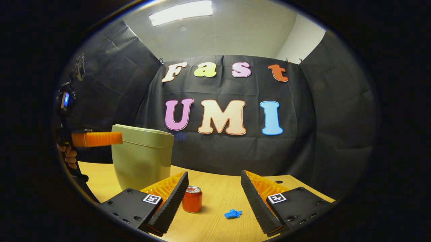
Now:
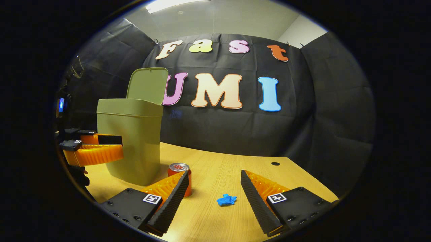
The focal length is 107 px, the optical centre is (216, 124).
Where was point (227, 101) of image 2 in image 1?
[231, 128]
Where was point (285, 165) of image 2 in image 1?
[288, 182]
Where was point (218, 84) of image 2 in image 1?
[223, 111]
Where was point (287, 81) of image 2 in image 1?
[288, 102]
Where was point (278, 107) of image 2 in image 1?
[280, 130]
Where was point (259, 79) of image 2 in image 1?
[261, 104]
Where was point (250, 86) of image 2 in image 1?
[253, 112]
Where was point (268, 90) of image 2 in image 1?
[270, 114]
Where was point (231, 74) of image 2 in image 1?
[234, 100]
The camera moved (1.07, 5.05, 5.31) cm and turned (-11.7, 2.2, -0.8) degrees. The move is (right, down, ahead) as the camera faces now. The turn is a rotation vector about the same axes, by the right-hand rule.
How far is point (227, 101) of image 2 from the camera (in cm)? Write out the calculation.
Match in image 1: (231, 128)
Lens distortion: small
Corrected for the turn = (231, 128) rotated by (11.7, -2.2, 0.8) degrees = (227, 106)
Parallax in y = 106 - 101 = 5 px, too small to triangulate
Depth by eye ~ 72.3 cm
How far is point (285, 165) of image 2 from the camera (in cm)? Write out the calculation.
Match in image 1: (288, 182)
Lens distortion: too large to triangulate
Depth by eye ~ 47.9 cm
